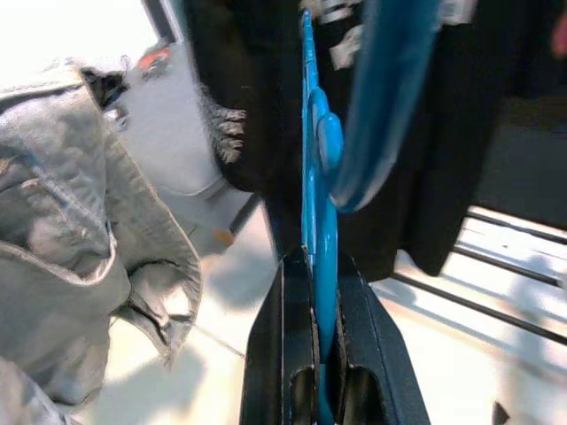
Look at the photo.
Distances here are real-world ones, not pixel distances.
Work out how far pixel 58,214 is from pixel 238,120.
Best guess: 17.7 cm.

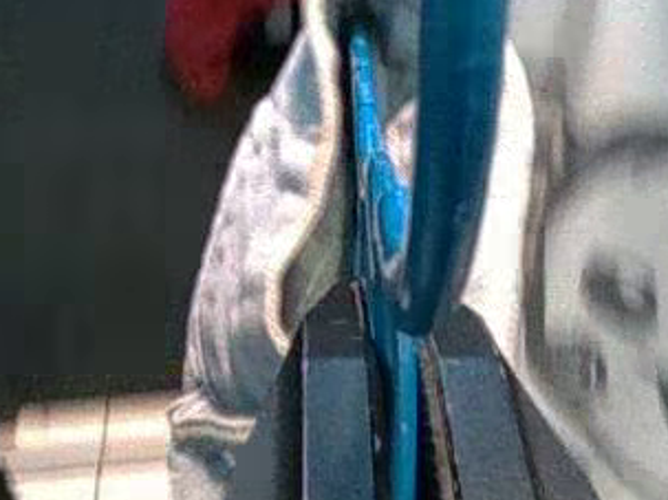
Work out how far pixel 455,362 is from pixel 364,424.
Best guess: 1.1 cm.

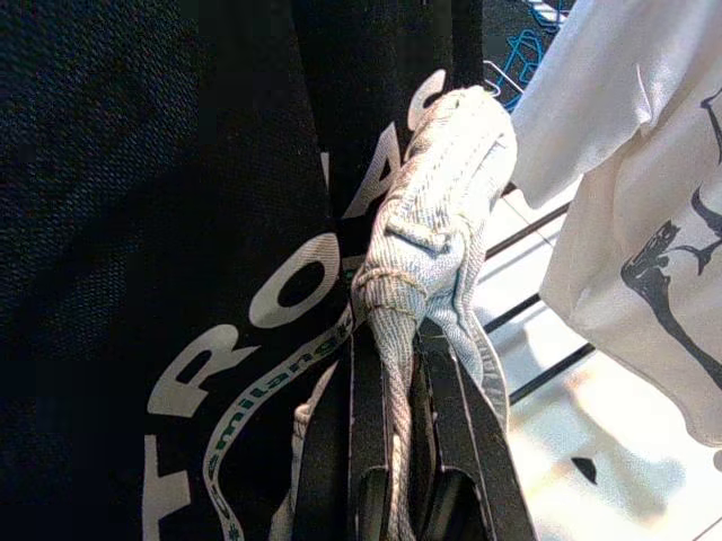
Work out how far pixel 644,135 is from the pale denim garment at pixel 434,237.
Best guess: 42.4 cm.

